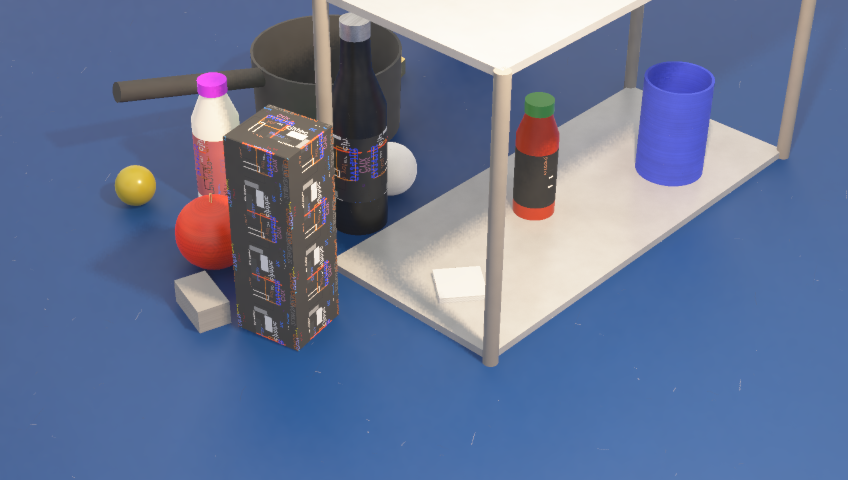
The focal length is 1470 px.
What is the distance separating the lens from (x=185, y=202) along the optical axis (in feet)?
5.10

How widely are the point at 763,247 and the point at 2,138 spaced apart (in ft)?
2.79

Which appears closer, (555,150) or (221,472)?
(221,472)

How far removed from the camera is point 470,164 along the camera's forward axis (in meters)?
1.62

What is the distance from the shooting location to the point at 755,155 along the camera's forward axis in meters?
1.63

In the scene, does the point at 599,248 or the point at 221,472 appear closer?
the point at 221,472

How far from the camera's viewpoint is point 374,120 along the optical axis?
1437 mm

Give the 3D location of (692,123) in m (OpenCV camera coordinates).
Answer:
(0.280, -0.122, 1.530)

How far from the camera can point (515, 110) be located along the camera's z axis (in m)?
1.72

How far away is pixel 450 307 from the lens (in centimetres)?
139.6

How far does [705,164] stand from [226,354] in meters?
0.59

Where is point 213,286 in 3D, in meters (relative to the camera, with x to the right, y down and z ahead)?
(-0.200, 0.044, 1.393)

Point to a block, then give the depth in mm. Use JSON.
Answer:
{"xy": [202, 301], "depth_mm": 1374}

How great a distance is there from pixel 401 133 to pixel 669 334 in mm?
445

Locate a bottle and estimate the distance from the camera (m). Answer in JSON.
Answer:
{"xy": [210, 132], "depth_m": 1.487}

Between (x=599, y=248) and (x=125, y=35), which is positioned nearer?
(x=599, y=248)

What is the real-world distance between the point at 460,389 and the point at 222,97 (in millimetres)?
403

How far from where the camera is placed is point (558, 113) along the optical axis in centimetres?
171.5

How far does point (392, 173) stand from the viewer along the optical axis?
153.2cm
